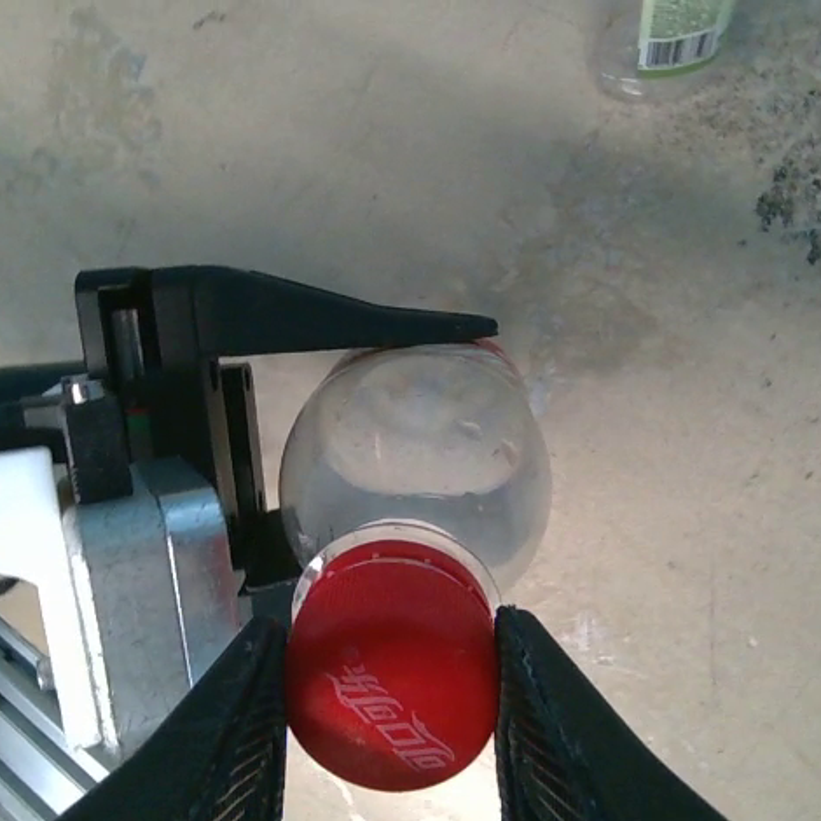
Which wording, closer to or farther from, turns 'the bottle located at (x=414, y=488) is ___ the lens than the red cap located at (x=392, y=662)' into a correct statement?
=> farther from
If this image were a map with north pointing up, which of the bottle located at (x=414, y=488) or the red cap located at (x=392, y=662) would lie further north?
=> the bottle
Working up from the photo's lower edge, would the red cap located at (x=392, y=662) be met sooner than the bottle located at (x=414, y=488)?
=> yes
Suppose scene points in front of the lens get negative z values. Which object's z is the maximum of the two, the bottle located at (x=414, y=488) or the red cap located at (x=392, y=662)?
=> the red cap
